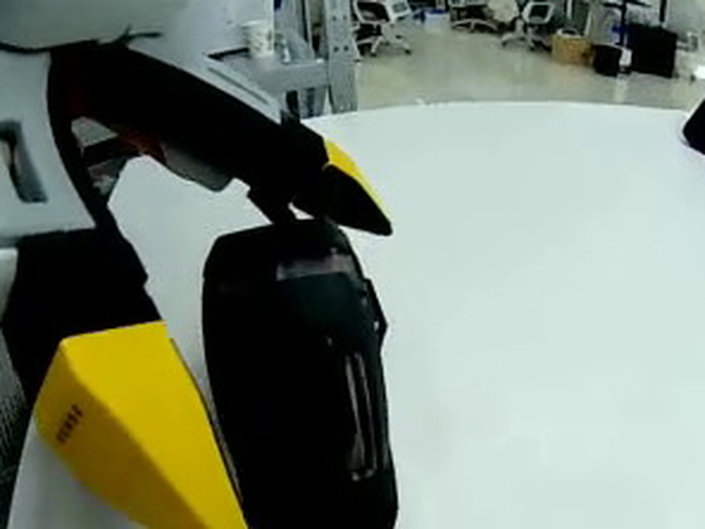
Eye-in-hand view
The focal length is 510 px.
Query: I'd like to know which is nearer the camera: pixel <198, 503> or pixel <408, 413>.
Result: pixel <198, 503>
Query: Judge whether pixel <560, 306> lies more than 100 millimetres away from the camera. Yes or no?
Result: yes
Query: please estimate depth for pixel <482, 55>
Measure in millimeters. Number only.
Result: 3794
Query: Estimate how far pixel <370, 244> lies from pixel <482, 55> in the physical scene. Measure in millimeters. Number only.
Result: 4036
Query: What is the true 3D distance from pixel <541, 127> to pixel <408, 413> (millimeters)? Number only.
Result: 367
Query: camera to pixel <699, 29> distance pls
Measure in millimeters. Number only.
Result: 3830
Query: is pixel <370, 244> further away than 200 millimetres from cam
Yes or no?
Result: yes
